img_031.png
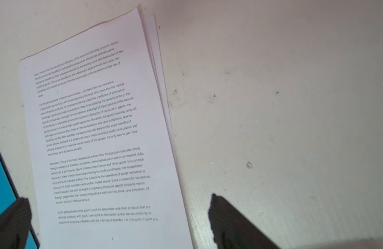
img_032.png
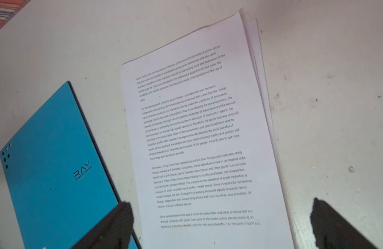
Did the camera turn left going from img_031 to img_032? yes
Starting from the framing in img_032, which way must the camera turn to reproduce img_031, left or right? right
